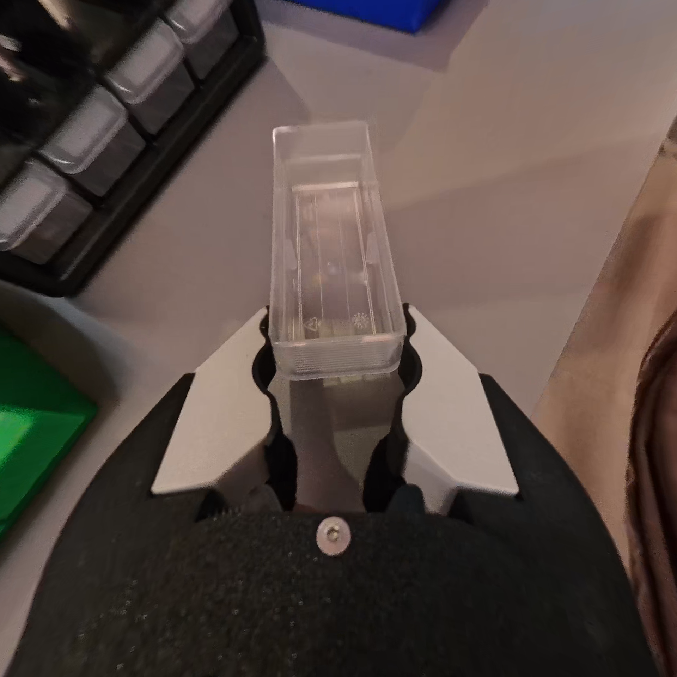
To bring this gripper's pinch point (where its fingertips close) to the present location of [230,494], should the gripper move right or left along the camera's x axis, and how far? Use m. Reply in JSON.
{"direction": "left", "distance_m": 0.024}

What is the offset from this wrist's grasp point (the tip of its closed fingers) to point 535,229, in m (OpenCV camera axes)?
(0.123, -0.054, 0.025)

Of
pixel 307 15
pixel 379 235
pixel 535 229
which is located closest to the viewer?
pixel 379 235

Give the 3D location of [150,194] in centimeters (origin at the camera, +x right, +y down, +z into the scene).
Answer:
(-14.9, -11.4, 22.5)

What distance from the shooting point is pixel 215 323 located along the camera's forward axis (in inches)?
7.43

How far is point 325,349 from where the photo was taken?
0.11 meters

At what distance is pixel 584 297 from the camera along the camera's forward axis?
0.535 feet

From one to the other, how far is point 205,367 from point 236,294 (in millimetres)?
109

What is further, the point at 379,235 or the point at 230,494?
the point at 379,235

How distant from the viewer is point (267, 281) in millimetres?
192

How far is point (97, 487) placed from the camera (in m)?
0.06

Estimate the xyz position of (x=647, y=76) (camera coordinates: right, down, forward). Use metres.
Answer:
(0.212, -0.180, 0.195)

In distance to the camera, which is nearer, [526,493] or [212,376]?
[526,493]

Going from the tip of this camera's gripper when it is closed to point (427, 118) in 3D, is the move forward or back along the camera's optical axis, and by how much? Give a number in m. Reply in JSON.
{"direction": "forward", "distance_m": 0.058}

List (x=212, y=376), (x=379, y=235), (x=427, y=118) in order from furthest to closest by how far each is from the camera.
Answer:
(x=427, y=118), (x=379, y=235), (x=212, y=376)

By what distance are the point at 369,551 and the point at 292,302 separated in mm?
120

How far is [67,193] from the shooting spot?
18.1 cm

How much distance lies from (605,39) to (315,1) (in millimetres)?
235

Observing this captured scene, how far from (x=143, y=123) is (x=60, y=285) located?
12.6 centimetres

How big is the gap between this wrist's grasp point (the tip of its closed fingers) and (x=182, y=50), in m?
0.21

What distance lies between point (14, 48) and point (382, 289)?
0.23m

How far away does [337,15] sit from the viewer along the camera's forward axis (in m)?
0.25

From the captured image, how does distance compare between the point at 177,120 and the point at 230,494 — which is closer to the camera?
the point at 230,494

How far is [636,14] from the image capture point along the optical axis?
0.21m

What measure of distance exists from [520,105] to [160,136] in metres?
0.26

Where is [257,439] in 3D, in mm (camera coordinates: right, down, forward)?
(-20, 25, 71)

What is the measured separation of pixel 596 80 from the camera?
19.9cm
